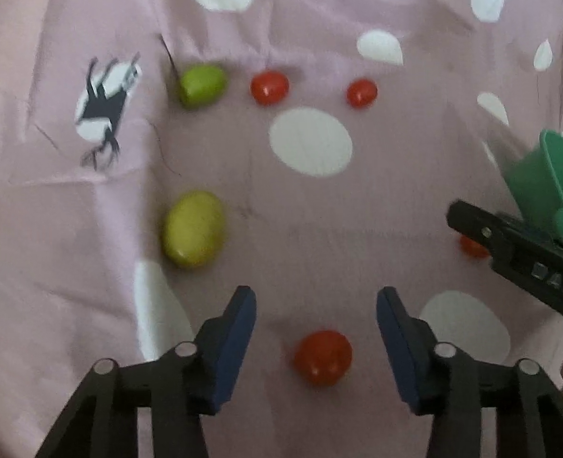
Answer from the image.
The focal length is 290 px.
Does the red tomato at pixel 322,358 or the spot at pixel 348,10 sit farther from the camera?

spot at pixel 348,10

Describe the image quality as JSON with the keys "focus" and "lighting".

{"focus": "slightly soft", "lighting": "dim and diffuse"}

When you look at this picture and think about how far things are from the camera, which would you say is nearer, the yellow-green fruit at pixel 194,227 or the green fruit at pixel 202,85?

yellow-green fruit

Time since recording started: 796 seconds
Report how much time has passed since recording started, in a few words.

796 seconds

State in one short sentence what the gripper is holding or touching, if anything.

The gripper does not appear to be holding anything.

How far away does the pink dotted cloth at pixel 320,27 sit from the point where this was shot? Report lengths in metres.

0.255

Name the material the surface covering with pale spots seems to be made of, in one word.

Fabric

